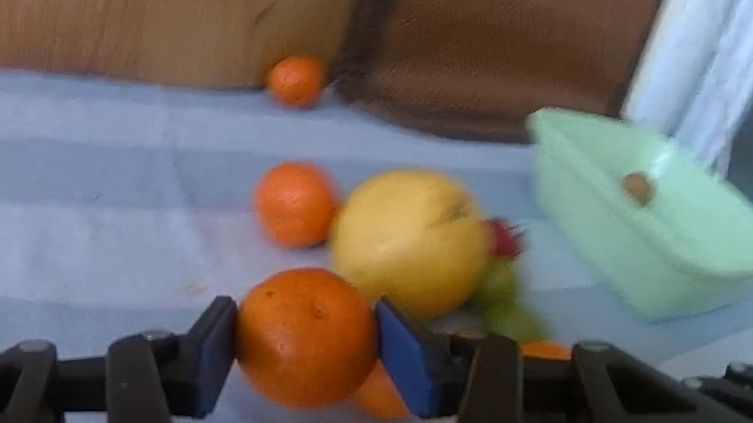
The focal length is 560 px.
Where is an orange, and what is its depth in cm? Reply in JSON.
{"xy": [305, 337], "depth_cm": 12.9}
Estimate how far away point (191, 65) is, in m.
0.381
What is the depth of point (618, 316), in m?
0.267
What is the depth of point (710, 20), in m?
0.539
